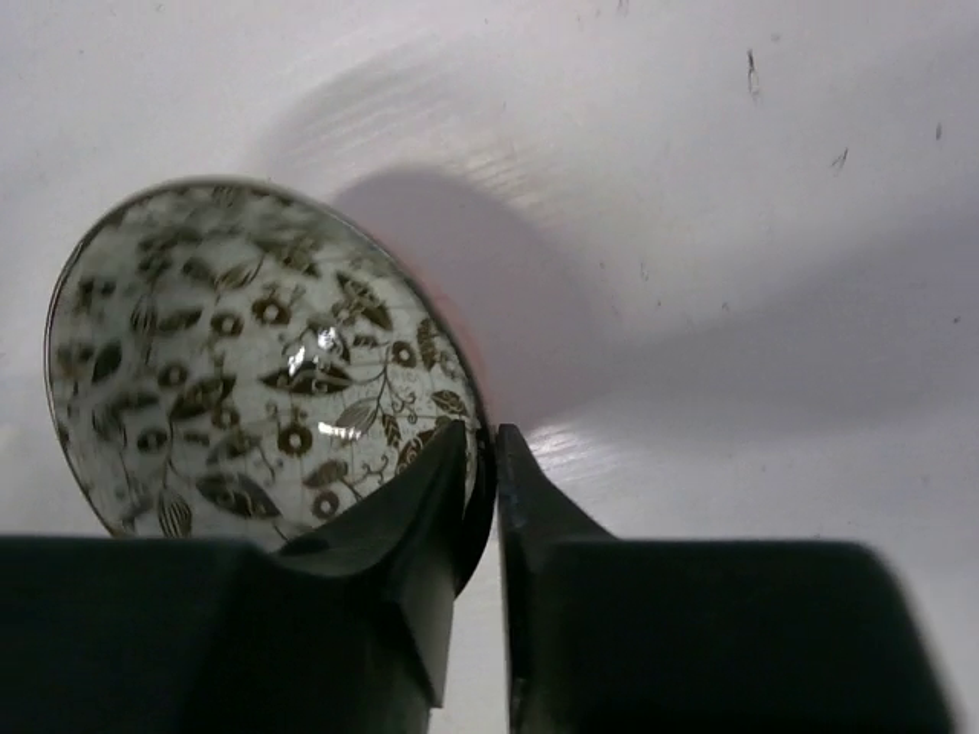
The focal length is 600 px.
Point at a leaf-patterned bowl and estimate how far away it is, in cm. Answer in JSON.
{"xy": [250, 367], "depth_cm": 17.7}
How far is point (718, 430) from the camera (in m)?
0.16
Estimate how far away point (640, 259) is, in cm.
15.7
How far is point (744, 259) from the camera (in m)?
0.15
